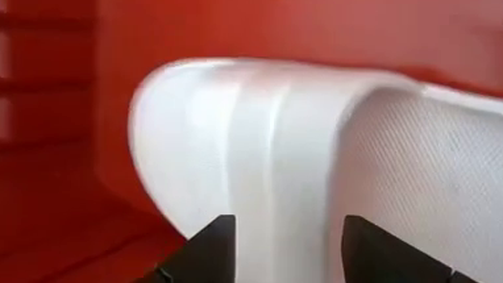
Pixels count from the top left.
Lining my fingers up with the pink slide near 394,204 takes a sideways move of 4 cm right.
The remaining forward travel before the fingers are even with the pink slide near 394,204 is 5 cm.
